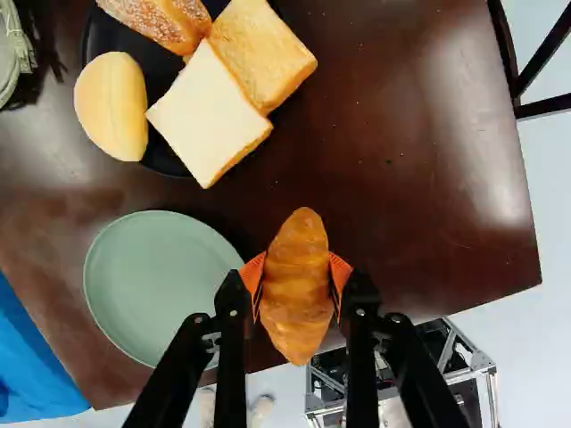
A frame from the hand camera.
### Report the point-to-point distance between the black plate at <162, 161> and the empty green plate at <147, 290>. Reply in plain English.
Estimated: 19.2 cm.

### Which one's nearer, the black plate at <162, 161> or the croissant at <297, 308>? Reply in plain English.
Looks like the croissant.

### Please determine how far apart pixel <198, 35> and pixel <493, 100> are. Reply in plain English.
About 34.2 cm apart.

